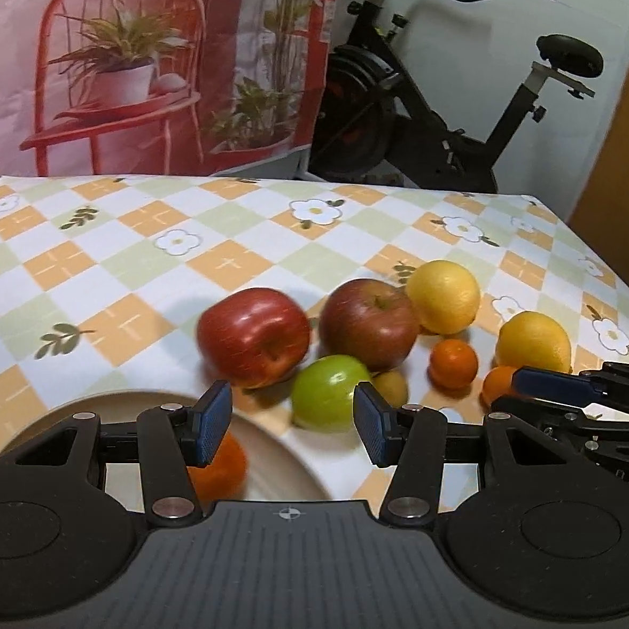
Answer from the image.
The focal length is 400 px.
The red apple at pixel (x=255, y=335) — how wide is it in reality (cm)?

About 6.2 cm, judging by the image.

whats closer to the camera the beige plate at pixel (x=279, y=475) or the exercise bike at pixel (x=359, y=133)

The beige plate sits closer.

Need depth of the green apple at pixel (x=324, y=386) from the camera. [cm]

21.4 cm, roughly.

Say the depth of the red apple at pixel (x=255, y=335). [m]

Looks like 0.222 m.

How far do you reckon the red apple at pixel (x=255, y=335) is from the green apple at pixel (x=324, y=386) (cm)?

Best guess: 4.7 cm.

